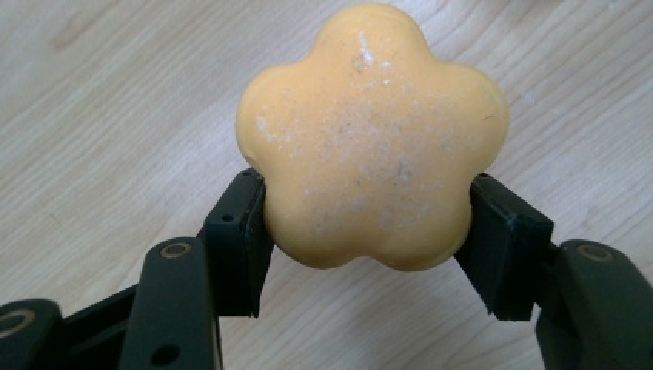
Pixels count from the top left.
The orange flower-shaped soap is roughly 6.3 cm across.
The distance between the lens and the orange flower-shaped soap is 7.5 cm.
